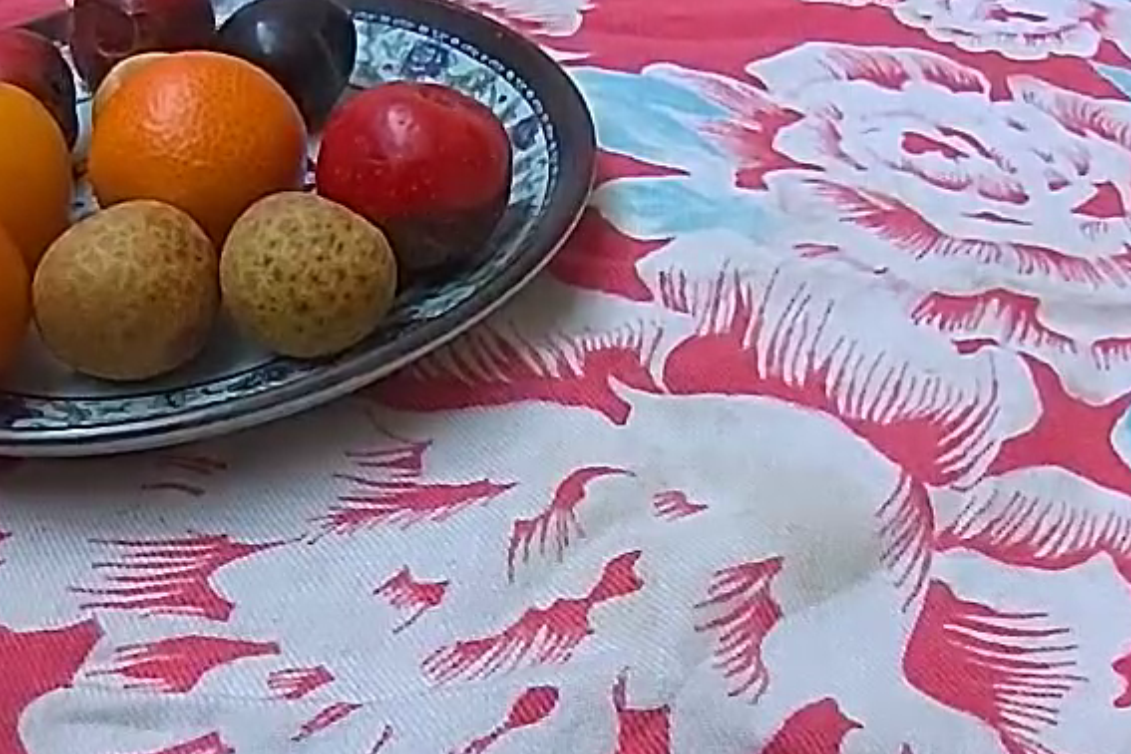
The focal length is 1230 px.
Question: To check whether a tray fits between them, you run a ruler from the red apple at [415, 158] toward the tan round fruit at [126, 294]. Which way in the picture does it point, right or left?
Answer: left

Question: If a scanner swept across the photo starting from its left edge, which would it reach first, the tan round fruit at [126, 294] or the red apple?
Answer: the tan round fruit

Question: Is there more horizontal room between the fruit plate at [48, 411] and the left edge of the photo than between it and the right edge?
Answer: no

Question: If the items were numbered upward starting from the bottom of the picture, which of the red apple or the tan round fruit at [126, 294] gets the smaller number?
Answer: the tan round fruit

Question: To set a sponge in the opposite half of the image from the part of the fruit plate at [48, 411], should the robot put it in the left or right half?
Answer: right

